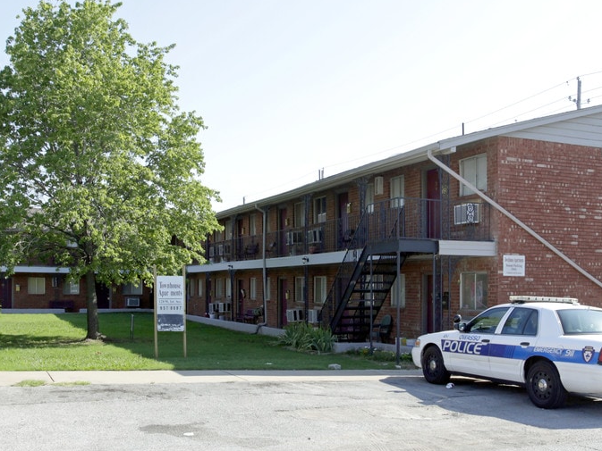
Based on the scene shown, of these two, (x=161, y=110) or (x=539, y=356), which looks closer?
(x=539, y=356)

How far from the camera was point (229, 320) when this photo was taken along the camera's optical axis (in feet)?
114

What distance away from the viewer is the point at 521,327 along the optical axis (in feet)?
38.5

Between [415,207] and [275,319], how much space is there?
11.3 m

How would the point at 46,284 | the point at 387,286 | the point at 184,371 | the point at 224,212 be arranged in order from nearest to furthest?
the point at 184,371, the point at 387,286, the point at 224,212, the point at 46,284

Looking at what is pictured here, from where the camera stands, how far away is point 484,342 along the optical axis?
40.3 feet

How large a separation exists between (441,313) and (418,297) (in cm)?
149

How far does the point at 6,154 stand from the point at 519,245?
1307cm

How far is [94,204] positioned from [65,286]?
87.3ft

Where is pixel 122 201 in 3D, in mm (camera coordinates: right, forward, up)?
(-4766, 22038, 643)

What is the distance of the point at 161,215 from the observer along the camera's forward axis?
887 inches

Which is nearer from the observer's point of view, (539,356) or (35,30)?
(539,356)

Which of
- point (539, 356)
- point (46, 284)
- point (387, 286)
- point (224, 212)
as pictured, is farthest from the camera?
point (46, 284)

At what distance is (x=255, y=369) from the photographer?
1555cm

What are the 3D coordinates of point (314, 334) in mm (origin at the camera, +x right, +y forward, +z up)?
(353, 21014, -2837)

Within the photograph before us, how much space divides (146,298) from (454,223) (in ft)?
104

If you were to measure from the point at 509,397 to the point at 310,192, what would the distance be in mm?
15386

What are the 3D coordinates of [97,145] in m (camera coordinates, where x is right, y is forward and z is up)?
(-5.34, 21.61, 2.11)

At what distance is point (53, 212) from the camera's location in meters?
21.5

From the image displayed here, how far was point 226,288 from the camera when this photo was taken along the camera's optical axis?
3680cm

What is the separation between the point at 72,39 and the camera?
74.2ft

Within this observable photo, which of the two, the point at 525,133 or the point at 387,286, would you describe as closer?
the point at 525,133

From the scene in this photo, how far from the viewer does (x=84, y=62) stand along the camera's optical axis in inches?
902
